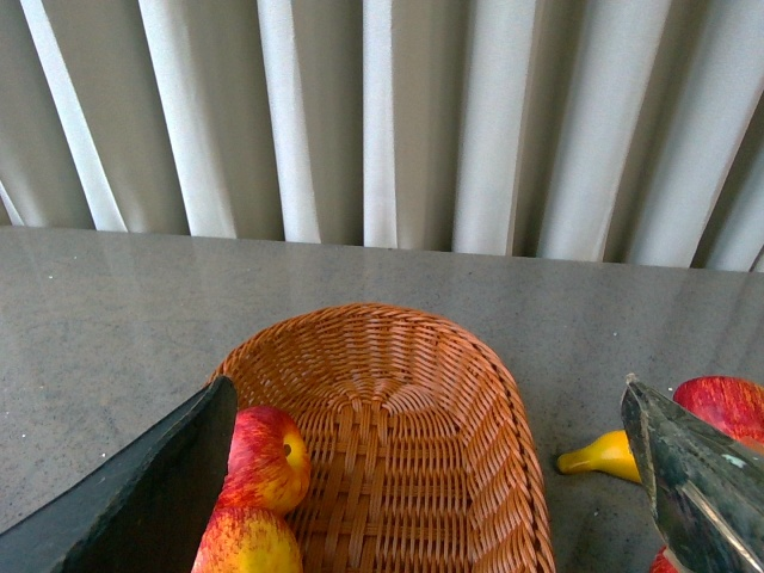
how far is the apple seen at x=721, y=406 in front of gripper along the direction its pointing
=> The remaining forward travel before the fingers are even with the apple seen at x=721, y=406 is 18.3 centimetres.
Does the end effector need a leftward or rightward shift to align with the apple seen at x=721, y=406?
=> The lateral correction needed for the apple seen at x=721, y=406 is to the right.
